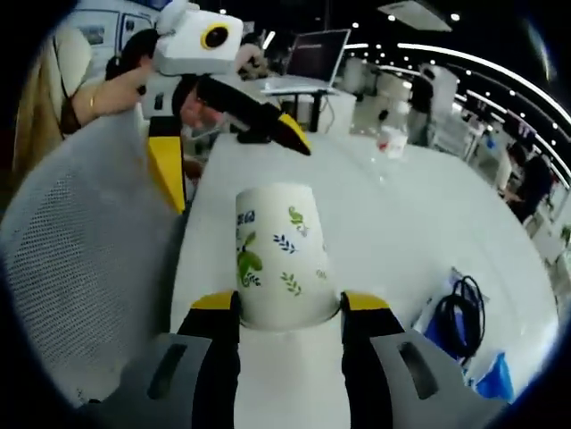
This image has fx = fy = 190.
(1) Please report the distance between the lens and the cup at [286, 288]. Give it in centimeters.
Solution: 9.0
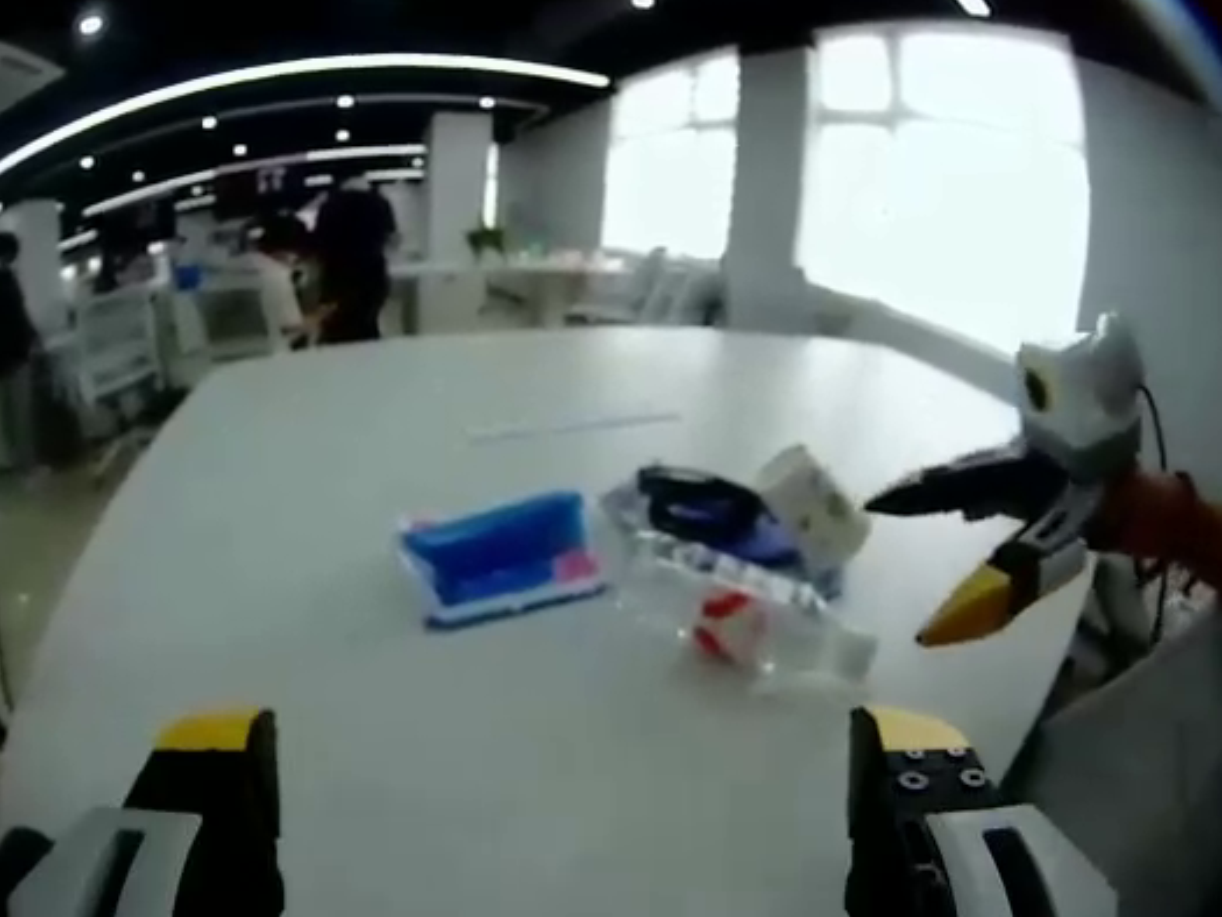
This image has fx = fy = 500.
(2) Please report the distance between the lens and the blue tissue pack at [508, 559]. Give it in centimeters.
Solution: 34.1
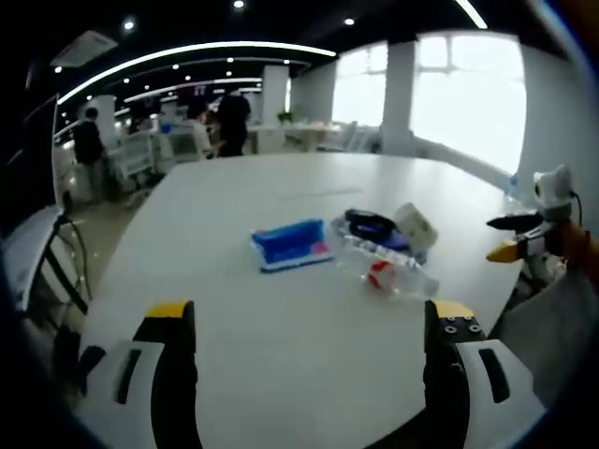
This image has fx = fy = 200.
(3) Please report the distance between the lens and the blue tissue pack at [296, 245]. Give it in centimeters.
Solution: 34.6
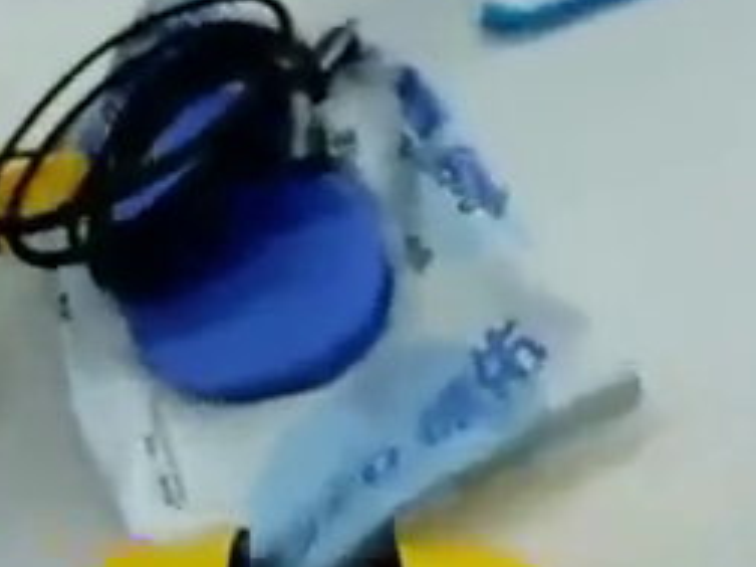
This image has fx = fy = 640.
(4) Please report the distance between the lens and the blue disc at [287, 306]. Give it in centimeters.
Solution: 14.8
